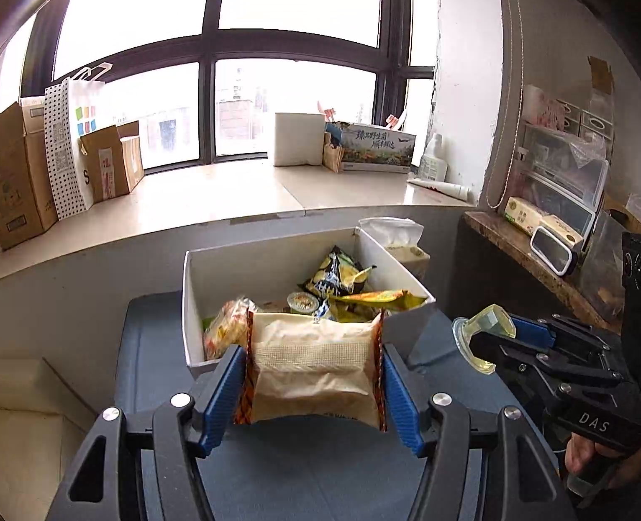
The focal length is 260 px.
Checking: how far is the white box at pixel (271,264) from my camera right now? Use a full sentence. From where the picture was taken, the white box at pixel (271,264) is about 41.0 centimeters away.
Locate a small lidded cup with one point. (303,302)
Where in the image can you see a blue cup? No blue cup in view, so I can't say.
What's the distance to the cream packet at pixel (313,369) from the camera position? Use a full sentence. The distance from the camera to the cream packet at pixel (313,369) is 10.8 centimeters.
